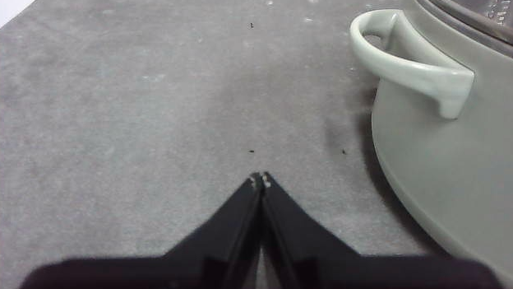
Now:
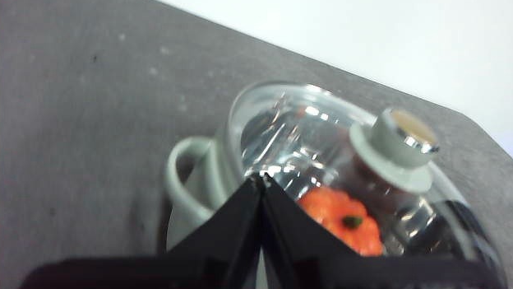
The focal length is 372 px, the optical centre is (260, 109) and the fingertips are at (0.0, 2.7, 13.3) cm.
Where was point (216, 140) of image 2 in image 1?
[402, 9]
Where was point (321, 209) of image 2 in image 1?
out of view
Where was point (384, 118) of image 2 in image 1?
out of view
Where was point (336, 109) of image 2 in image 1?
out of view
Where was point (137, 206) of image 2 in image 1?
[332, 134]
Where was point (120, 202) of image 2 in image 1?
[313, 133]
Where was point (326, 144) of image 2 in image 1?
out of view
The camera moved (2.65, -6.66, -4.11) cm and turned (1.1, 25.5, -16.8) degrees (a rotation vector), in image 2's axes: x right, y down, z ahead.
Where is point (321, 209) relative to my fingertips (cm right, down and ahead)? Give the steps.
Match in image 1: out of view, so can't triangulate
Estimated depth ~ 29.8 cm
Right of the camera = (x - centre x) * depth / focal length = (321 - 260) * 29.8 / 372 = 4.9 cm
Down from the camera = (y - centre y) * depth / focal length = (209 - 109) * 29.8 / 372 = 8.0 cm
Offset = (right, down, depth) - fingertips = (4.9, 8.0, 29.8) - (0.0, 2.7, 13.3) = (4.9, 5.3, 16.5) cm
Between the fingers? no
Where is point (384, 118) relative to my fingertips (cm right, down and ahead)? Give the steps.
Match in image 1: out of view, so can't triangulate
Estimated depth ~ 27.2 cm
Right of the camera = (x - centre x) * depth / focal length = (384 - 260) * 27.2 / 372 = 9.1 cm
Down from the camera = (y - centre y) * depth / focal length = (118 - 109) * 27.2 / 372 = 0.7 cm
Offset = (right, down, depth) - fingertips = (9.1, 0.7, 27.2) - (0.0, 2.7, 13.3) = (9.1, -2.0, 13.9) cm
Between the fingers? no
